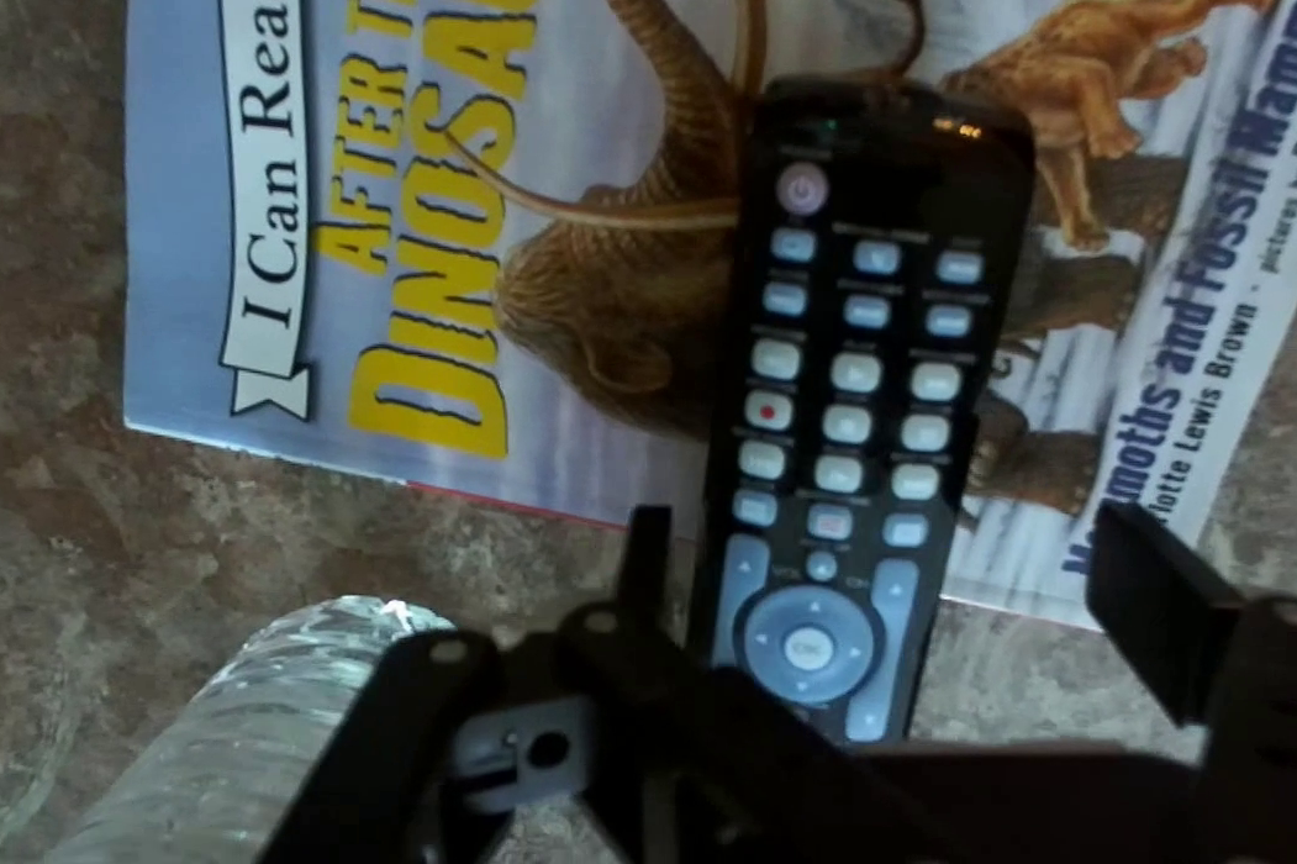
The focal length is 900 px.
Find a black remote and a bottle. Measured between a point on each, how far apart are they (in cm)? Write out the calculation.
Black remote: pixel (887, 168), depth ≈ 15.4 cm
Bottle: pixel (201, 794), depth ≈ 14.5 cm
Difference across the image ≈ 15.2 cm
Depth difference = 15.4 − 14.5 = 0.9 cm
Total distance = √(difference across the image² + depth difference²) = √(15.2² + 0.9²) = 15.2 cm
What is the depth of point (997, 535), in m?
0.200
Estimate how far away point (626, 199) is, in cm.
17.8
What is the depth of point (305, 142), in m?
0.177
